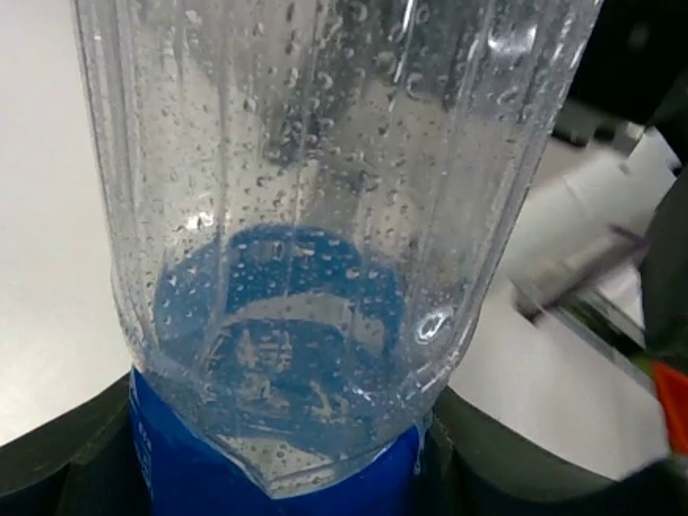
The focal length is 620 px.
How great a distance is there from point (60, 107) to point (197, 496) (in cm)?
59.7

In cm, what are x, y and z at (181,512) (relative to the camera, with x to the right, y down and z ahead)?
(-2.6, 4.0, 9.3)

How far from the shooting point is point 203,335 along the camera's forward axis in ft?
0.282

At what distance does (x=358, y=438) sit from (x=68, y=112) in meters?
0.602

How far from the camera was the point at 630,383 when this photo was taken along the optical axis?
104.0 centimetres

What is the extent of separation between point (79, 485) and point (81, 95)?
2.044 feet

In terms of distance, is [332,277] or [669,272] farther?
[669,272]

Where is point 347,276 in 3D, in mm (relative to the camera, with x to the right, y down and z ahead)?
(0, 3, 83)

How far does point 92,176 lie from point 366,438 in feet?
1.795

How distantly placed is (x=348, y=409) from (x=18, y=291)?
0.453 meters

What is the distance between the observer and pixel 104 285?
0.514 meters

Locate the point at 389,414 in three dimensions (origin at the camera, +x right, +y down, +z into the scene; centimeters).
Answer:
(0.7, 2.4, 9.2)

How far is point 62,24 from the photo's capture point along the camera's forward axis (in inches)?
26.12

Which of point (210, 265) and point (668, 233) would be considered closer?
point (210, 265)

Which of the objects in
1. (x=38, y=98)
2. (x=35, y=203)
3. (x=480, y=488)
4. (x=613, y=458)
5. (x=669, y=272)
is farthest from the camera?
(x=613, y=458)

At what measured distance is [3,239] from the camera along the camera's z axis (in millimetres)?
481

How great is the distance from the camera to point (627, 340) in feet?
3.733

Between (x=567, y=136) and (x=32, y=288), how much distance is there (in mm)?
417

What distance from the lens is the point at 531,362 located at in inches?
34.43

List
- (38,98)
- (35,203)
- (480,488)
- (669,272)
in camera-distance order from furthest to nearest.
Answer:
(38,98) > (35,203) > (669,272) > (480,488)

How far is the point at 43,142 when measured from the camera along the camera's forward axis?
55.9 centimetres

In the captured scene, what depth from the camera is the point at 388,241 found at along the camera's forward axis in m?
0.082

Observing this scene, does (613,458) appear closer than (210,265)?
No
